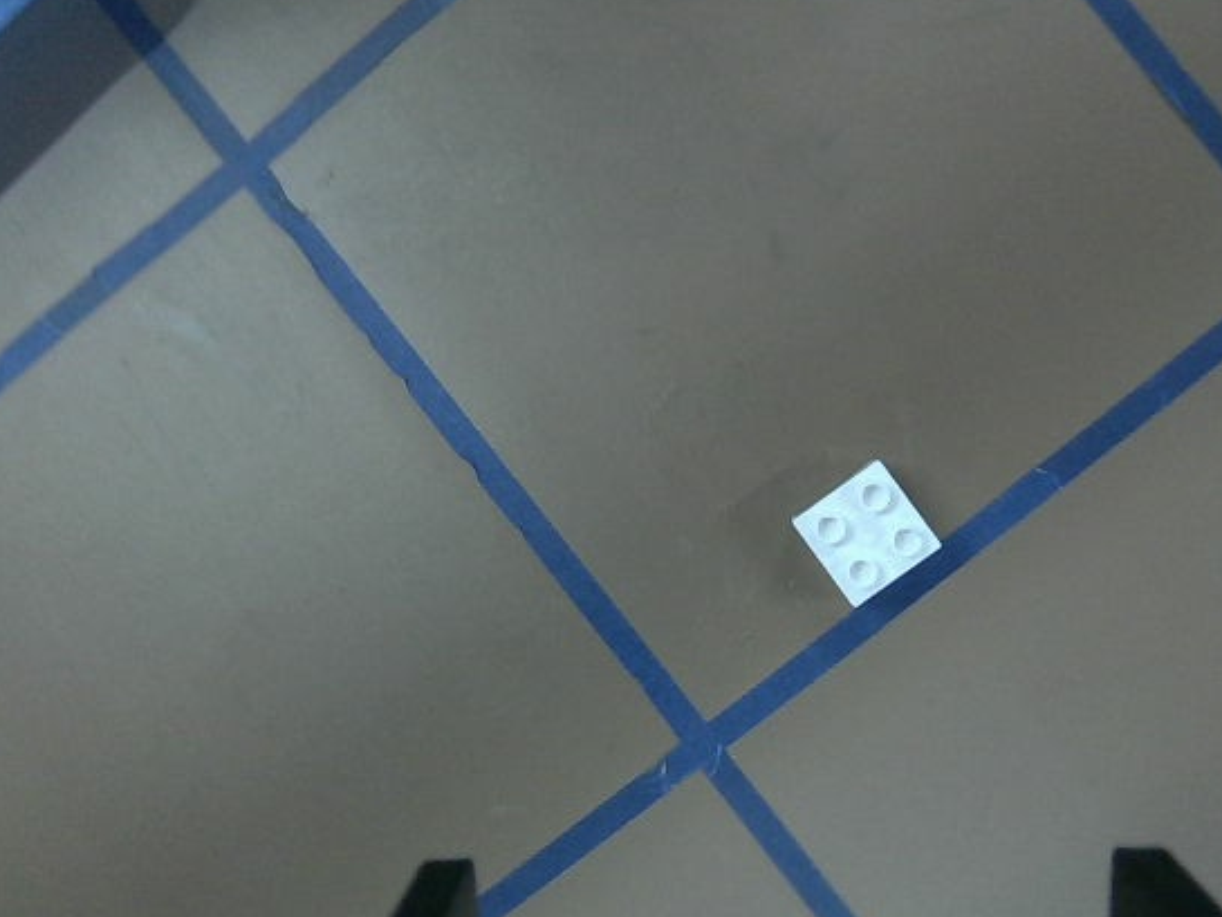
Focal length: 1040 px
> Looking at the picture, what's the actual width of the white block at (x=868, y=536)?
3.2 cm
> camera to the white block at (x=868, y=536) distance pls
31.5 cm
